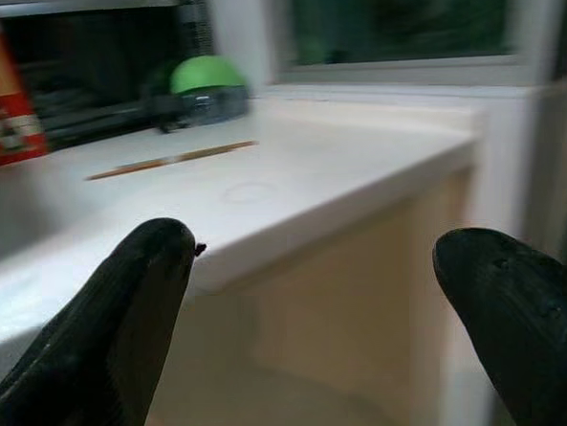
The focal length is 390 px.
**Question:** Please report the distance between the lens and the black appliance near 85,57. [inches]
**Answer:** 32.8 inches.

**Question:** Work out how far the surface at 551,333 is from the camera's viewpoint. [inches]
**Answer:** 2.4 inches.

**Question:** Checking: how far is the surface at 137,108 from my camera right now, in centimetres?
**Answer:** 90.3 centimetres.

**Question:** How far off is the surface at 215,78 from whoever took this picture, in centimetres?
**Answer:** 83.8 centimetres.

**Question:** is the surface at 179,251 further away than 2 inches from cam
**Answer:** Yes.

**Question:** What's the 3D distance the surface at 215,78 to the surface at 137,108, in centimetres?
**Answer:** 20.9 centimetres.

